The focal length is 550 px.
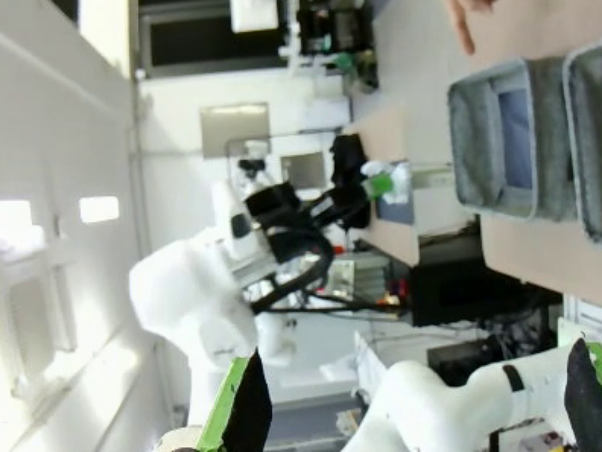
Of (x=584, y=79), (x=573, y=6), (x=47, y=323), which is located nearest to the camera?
(x=584, y=79)

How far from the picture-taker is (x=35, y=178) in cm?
318.5

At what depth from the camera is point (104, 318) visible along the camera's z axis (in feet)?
13.576

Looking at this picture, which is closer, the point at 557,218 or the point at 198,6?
the point at 557,218

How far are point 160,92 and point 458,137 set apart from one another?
5775mm

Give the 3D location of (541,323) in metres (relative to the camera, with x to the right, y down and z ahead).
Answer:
(1.109, 0.459, 2.396)

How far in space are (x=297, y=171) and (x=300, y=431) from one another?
2785 millimetres

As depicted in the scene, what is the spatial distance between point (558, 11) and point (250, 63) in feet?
19.045

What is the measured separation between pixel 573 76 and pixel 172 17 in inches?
250.91

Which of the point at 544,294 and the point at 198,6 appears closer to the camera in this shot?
the point at 544,294

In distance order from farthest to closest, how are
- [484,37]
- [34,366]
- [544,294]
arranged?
[34,366], [544,294], [484,37]

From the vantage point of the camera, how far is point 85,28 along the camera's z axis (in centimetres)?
592.5

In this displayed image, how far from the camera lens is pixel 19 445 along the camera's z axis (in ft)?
7.284

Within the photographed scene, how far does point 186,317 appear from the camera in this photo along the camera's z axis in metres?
0.634

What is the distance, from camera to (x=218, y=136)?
20.238ft

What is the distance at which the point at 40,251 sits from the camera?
306.5 centimetres

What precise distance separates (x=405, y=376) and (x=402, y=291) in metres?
1.199

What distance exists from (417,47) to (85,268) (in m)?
2.944

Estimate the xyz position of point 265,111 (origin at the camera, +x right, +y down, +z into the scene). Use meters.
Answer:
(-0.414, -1.267, 6.149)

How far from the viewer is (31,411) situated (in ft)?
8.215

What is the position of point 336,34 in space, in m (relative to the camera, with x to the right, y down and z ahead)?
(0.306, -1.780, 4.980)

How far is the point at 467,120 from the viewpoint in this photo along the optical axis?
92.0 centimetres

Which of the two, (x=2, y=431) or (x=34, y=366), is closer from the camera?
(x=2, y=431)
